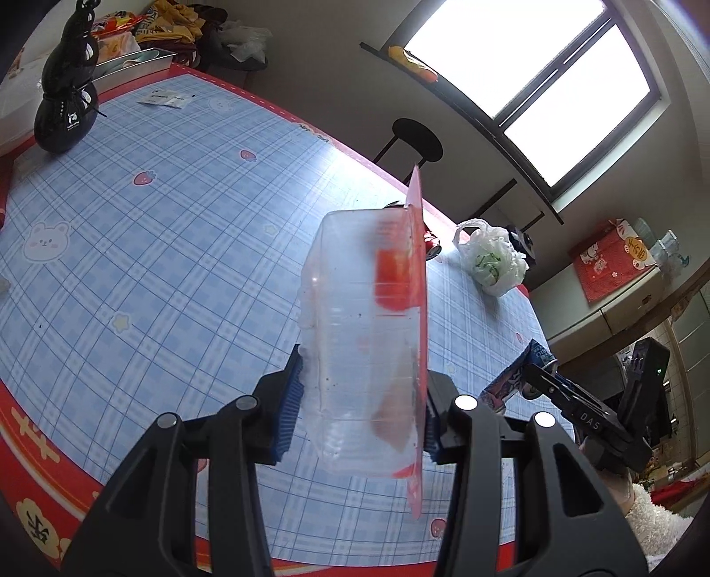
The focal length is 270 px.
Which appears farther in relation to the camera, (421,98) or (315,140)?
(421,98)

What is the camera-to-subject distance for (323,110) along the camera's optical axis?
106.4cm

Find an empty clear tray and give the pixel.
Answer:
(364, 337)

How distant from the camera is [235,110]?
392 mm

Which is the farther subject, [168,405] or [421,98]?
[421,98]

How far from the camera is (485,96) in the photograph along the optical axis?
1048mm

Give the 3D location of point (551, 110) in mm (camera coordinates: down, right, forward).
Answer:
(-983, 1100, 994)

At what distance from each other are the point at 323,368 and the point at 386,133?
4.260 ft

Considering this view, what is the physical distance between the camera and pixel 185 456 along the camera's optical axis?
2.19 inches

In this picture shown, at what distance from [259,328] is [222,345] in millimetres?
38

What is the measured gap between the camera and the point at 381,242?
100mm

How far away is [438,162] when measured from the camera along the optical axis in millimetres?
1246

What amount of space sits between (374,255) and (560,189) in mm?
1966

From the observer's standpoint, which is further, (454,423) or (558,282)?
(558,282)

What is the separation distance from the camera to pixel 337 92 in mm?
997

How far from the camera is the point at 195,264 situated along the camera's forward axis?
222 mm

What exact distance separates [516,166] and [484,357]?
1.278m

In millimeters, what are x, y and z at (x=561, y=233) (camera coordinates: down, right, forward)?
(-354, 1407, 1454)
